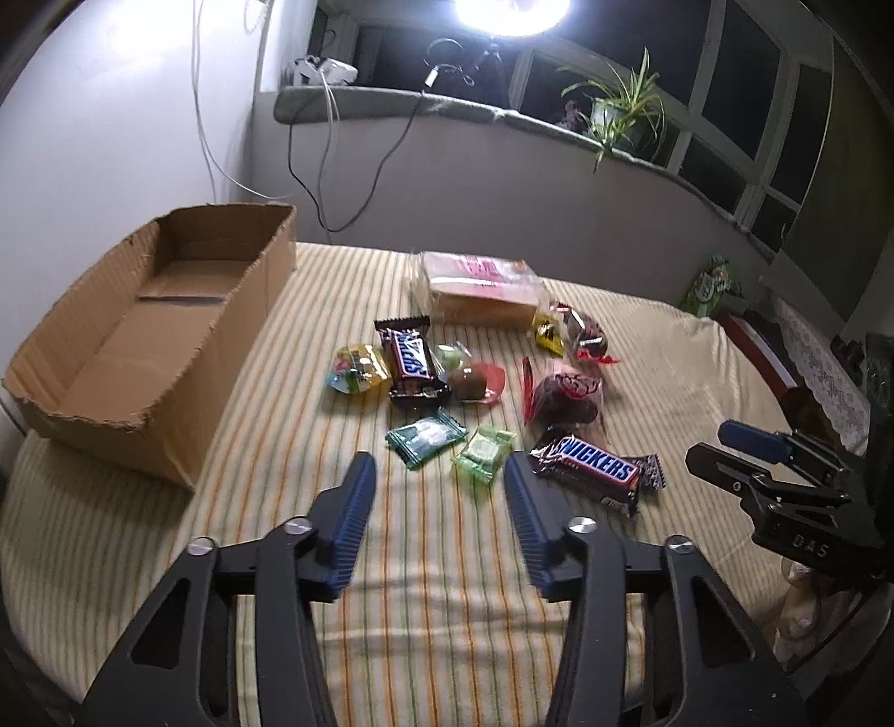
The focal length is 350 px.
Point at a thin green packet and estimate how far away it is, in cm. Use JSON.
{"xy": [417, 443], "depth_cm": 19.4}
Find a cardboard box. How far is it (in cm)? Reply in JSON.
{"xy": [144, 372], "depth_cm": 17.9}
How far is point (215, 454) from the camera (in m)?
0.161
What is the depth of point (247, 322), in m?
0.202
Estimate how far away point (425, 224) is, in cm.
66.1
